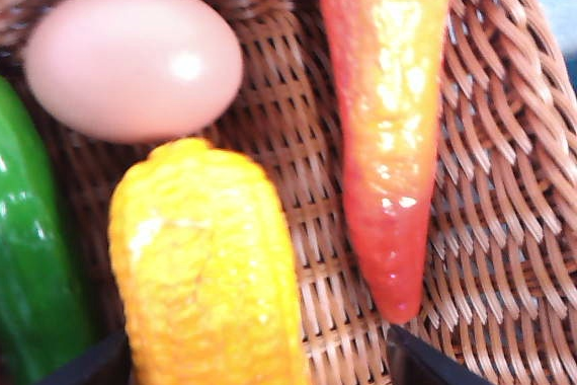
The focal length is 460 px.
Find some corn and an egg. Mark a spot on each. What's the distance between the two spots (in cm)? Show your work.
Corn: pixel (208, 321), depth ≈ 10.8 cm
Egg: pixel (133, 62), depth ≈ 12.4 cm
Offset across the image ≈ 7.0 cm
Depth offset = 12.4 - 10.8 = 1.6 cm
Total distance = √(offset across the image² + depth offset²) = √(7.0² + 1.6²) = 7.2 cm
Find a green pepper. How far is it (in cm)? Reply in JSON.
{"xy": [0, 210], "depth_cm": 12.3}
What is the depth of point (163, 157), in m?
0.115
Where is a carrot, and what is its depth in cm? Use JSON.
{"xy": [385, 138], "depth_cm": 12.9}
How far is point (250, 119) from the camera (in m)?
0.162
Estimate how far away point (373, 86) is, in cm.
12.4
